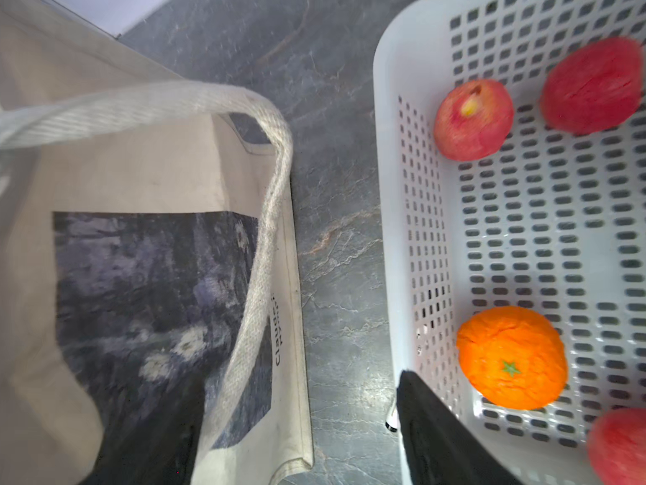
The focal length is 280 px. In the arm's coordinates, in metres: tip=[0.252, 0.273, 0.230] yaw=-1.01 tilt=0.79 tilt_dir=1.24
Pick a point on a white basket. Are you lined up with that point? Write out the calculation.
White basket: at (394, 202)
Where the gripper would land if it went straight down: (385, 324)
Error right in the image: about 0.009 m
Error up in the image: about 0.076 m
Image right, in the arm's axes = (cos(yaw), sin(yaw)) = (cos(-1.01), sin(-1.01)) = (0.532, -0.847)
Image up, in the arm's axes = (-sin(yaw), cos(yaw)) = (0.847, 0.532)
Move = error right * image right + error up * image up = 0.009 * (0.532, -0.847) + 0.076 * (0.847, 0.532) = (0.069, 0.033) m
Goal = tip + move = (0.252, 0.273) + (0.069, 0.033) = (0.321, 0.306) m
Length of the move = sqrt(0.069^2 + 0.033^2) = 0.076 m
Lined up (within 0.02 m)? 0.076 >= 0.02, so no
